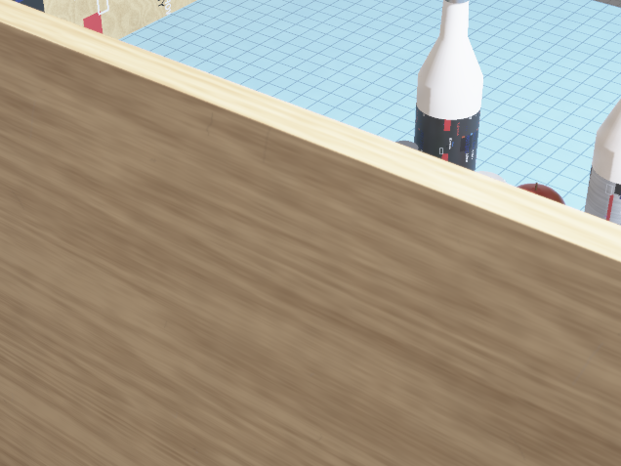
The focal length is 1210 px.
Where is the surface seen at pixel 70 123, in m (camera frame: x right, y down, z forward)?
(-0.116, -0.053, 0.583)

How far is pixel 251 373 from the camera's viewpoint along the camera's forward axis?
0.586m

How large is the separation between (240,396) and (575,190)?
3.383ft

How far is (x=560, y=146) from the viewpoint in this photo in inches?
64.74

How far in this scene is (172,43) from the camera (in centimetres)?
190.6

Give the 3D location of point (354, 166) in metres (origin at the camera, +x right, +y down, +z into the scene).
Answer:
(0.018, -0.026, 0.477)

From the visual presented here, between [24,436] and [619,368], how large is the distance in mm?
452

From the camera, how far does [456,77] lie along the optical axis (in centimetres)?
137.7

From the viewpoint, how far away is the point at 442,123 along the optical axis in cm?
140.5

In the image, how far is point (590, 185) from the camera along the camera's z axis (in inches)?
52.19

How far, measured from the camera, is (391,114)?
1716 millimetres

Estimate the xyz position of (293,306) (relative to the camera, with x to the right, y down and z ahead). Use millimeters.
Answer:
(-8, 33, 542)

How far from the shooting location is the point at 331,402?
557 mm

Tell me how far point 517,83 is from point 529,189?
0.415 metres

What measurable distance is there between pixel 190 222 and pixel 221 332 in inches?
2.38

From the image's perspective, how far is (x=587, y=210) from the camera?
1.341m

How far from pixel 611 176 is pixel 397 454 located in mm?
810
